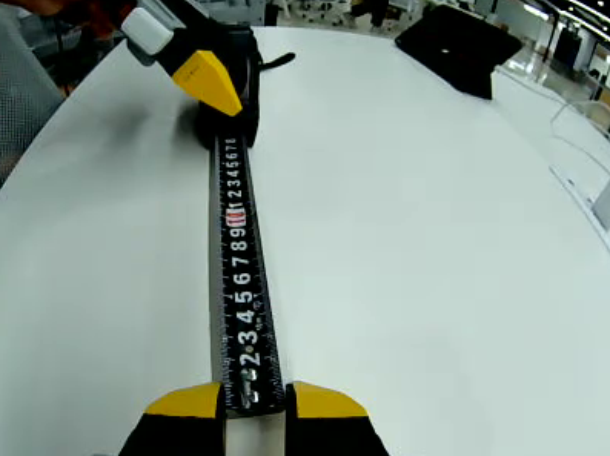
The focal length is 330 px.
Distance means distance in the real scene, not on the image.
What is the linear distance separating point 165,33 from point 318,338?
202 millimetres

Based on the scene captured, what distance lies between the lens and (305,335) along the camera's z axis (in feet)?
0.490

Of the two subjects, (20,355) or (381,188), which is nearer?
(20,355)

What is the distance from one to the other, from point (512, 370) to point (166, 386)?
0.606 feet

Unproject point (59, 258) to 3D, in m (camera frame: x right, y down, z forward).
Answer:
(-0.142, 0.019, 0.150)

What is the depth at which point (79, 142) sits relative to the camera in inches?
8.97

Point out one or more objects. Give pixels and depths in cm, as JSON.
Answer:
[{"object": "white table", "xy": [454, 264], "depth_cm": 19.4}, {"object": "black tape measure case", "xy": [251, 77], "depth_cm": 20.9}, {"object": "black numbered tape blade", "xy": [235, 270], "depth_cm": 15.0}]

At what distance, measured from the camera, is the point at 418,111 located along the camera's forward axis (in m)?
0.341

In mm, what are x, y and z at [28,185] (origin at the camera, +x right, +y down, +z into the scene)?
(-214, -34, 185)

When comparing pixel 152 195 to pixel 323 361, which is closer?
pixel 323 361

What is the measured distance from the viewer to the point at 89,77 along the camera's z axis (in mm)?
331

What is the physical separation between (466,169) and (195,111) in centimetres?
25.8

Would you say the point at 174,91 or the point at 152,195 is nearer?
the point at 152,195

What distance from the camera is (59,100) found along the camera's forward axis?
11.25 inches

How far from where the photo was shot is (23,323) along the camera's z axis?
0.118 meters

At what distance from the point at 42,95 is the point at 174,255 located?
0.968ft

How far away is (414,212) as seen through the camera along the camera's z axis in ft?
0.723

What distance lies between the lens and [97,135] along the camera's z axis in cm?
23.7
